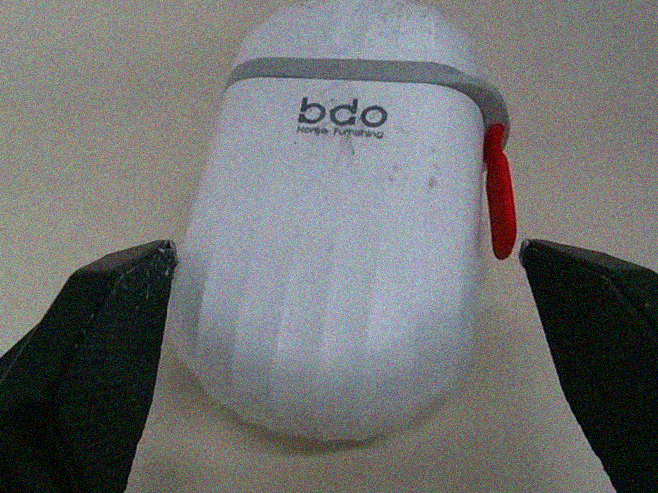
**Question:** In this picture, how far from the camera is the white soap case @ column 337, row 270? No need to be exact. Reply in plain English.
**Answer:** It's about 92 mm away.

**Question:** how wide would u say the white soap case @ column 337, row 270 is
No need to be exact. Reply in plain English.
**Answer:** About 60 mm across.

